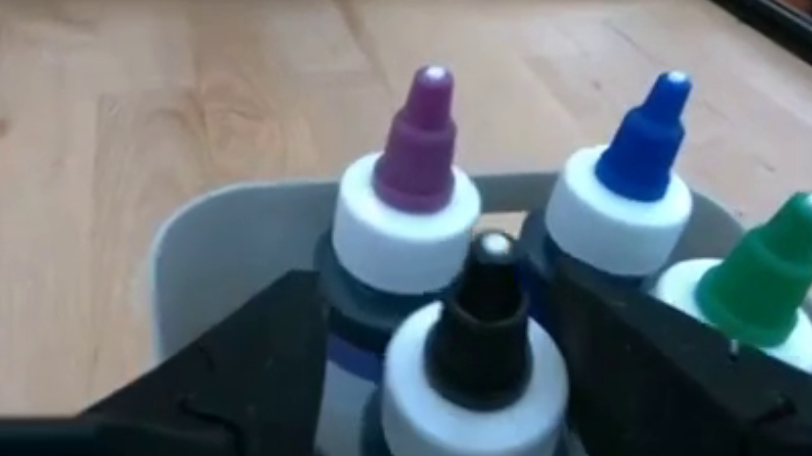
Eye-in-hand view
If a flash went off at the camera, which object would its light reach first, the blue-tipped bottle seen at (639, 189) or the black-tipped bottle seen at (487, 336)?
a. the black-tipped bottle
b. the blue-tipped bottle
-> a
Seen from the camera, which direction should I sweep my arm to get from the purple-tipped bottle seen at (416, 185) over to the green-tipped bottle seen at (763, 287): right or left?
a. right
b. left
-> a
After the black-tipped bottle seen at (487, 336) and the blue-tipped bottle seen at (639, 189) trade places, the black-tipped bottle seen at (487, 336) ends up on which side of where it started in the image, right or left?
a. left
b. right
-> b
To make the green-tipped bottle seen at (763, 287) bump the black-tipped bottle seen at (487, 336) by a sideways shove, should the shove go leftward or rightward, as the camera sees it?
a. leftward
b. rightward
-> a
